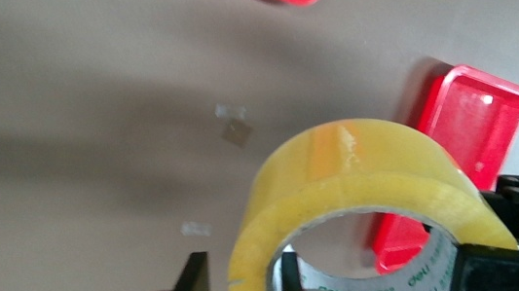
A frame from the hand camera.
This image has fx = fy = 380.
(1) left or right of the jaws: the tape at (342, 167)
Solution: right
